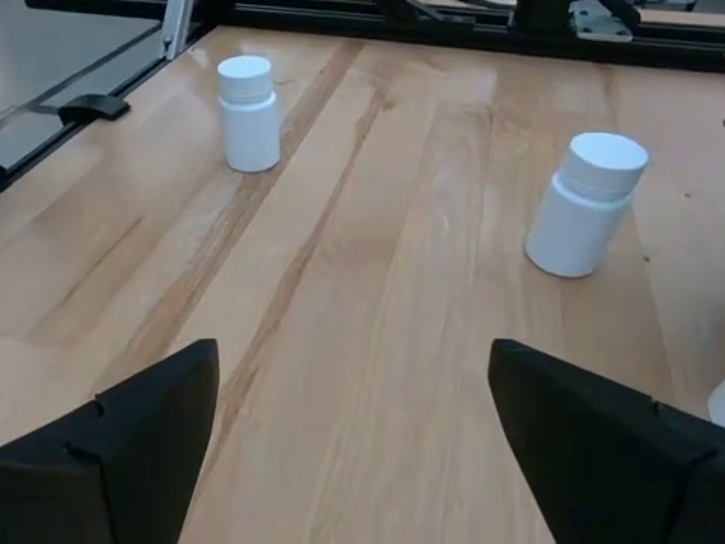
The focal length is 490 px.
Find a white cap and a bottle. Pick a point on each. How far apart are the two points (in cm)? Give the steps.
White cap: at (606, 159), depth ≈ 23.4 cm
Bottle: at (585, 204), depth ≈ 24.3 cm
Offset in the image plane ≈ 2.1 cm
Depth offset = 24.3 - 23.4 = 0.9 cm
Total distance = √(offset in the image plane² + depth offset²) = √(2.1² + 0.9²) = 2.3 cm
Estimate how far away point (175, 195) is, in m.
0.341
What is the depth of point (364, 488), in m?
0.195
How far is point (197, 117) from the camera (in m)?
0.423
